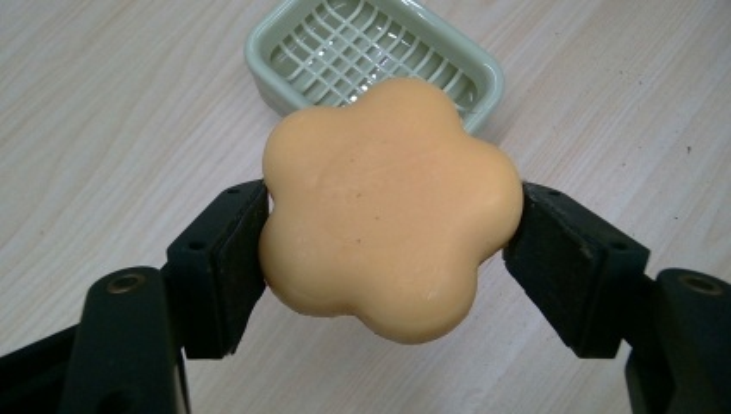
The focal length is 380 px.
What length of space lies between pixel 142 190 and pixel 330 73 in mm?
125

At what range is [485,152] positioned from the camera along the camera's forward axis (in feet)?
0.275

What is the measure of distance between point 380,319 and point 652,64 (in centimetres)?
24.5

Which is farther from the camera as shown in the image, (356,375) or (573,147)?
(573,147)

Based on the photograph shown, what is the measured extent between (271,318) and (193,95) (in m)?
0.138

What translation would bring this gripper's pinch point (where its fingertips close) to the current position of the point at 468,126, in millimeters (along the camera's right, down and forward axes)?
(39, -41, 69)

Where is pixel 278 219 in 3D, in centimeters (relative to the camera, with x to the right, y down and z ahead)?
(-1.9, 0.3, 8.0)

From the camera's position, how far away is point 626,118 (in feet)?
0.697

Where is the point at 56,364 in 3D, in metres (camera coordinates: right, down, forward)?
(-0.052, 0.026, 0.062)

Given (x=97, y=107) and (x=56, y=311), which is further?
(x=97, y=107)

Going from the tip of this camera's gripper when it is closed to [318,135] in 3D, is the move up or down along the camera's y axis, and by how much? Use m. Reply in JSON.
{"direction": "up", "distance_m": 0.018}

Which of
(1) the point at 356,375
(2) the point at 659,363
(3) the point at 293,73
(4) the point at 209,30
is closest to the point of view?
(2) the point at 659,363

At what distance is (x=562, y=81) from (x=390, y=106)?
178mm

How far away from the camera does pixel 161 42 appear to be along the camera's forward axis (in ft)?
0.757

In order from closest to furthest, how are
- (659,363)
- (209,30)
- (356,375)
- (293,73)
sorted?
(659,363), (356,375), (293,73), (209,30)

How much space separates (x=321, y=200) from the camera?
0.080m

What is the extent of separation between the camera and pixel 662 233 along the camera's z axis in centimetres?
19.8

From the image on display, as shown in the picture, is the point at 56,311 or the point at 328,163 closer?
the point at 328,163

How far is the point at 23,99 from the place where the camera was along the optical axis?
225 millimetres

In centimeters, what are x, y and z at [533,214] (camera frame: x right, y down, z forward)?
(3.9, 0.2, 8.8)

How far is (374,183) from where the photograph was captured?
0.081m

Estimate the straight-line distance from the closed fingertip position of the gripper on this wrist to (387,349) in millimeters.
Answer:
105

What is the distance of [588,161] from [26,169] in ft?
1.053

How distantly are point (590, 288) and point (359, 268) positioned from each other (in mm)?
44

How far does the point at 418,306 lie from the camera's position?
0.241 feet

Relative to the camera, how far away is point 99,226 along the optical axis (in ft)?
0.679

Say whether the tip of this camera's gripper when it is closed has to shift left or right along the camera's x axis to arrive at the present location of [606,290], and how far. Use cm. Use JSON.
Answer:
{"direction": "right", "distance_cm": 3.5}
